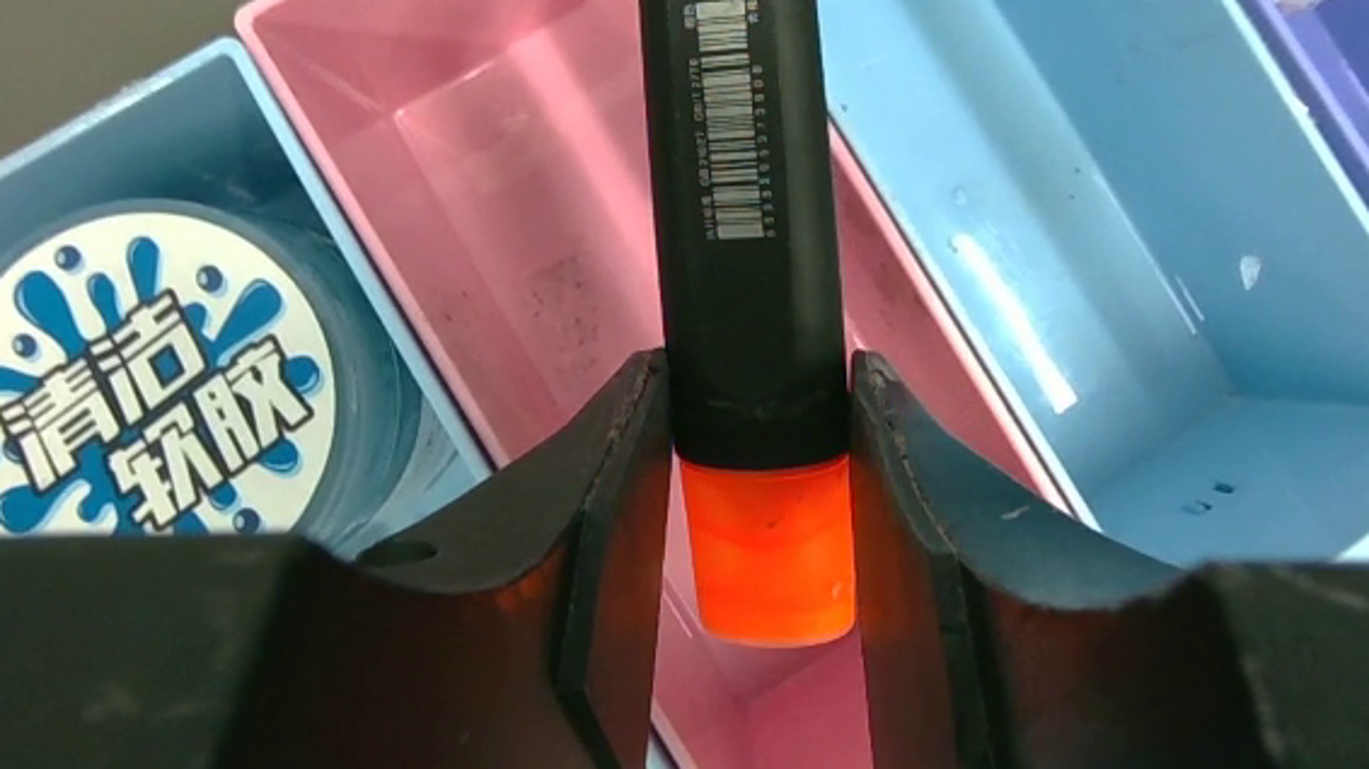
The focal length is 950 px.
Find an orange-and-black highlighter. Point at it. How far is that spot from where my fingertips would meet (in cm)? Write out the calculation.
Where the fingertips would meet: pixel (758, 375), depth ≈ 14.9 cm
Orange-and-black highlighter: pixel (731, 32), depth ≈ 12.8 cm
Forward = object depth - fingertip depth = 12.8 - 14.9 = -2.1 cm
Right of the fingertips ≈ -0.4 cm
Down from the fingertips ≈ -4.9 cm
Distance = √(forward² + right² + down²) = √((-2.1)² + (-0.4)² + (-4.9)²) = 5.3 cm
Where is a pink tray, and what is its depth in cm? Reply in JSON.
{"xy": [453, 64], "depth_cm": 21.0}
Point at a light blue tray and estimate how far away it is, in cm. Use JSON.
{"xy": [1227, 366], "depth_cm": 22.7}
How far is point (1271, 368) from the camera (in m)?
0.21
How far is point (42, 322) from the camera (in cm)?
13.9
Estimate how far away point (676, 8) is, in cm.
12.9
